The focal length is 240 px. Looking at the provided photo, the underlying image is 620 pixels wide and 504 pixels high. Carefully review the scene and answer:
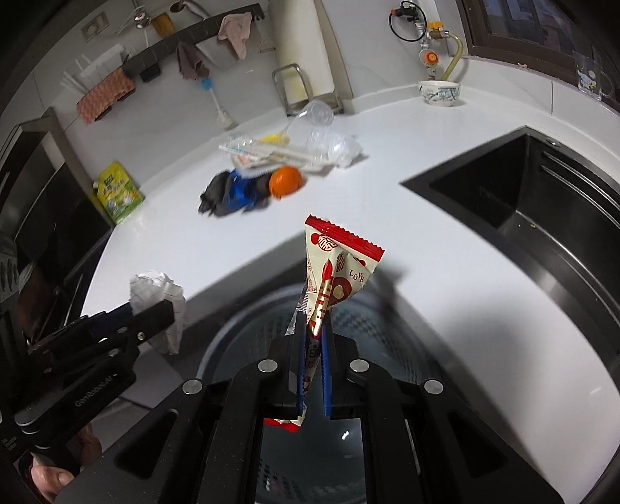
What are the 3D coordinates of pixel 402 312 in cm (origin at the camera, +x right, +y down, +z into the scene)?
(7.4, 3.9, 18.3)

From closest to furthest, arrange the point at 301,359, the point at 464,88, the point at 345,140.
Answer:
the point at 301,359
the point at 345,140
the point at 464,88

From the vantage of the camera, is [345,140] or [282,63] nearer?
[345,140]

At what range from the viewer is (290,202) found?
0.289 m

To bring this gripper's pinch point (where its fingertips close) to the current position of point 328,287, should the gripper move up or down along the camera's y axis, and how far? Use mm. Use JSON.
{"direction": "up", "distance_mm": 26}

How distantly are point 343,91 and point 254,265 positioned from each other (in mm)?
515

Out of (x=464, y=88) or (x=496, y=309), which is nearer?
(x=496, y=309)

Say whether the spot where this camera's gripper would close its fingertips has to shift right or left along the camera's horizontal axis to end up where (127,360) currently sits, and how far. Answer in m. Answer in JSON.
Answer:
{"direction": "left", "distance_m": 0.101}

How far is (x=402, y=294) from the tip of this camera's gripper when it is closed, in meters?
0.077

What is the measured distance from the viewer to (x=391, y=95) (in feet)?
1.616

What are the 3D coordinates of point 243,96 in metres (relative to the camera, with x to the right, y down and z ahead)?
(-0.207, -0.514, 0.577)

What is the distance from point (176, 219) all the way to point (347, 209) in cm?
31.3

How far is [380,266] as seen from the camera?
18.7 cm

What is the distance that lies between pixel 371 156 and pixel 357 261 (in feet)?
0.834

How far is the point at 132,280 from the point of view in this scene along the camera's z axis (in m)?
0.143

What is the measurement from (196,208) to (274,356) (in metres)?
0.373

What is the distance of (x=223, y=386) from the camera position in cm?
7.1

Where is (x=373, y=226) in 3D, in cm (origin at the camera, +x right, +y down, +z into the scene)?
(5.9, -3.6, 21.9)

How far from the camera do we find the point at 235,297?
25.9cm

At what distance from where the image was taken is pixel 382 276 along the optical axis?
18.5cm

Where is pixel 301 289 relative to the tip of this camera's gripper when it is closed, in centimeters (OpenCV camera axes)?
(-1.3, -0.8, 14.8)

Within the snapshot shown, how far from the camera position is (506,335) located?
0.380 ft

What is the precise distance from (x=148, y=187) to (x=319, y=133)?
0.614m

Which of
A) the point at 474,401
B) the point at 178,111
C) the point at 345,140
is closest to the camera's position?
the point at 474,401

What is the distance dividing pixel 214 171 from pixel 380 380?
1.797ft

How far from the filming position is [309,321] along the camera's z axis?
4.44 inches

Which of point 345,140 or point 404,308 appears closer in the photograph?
point 404,308
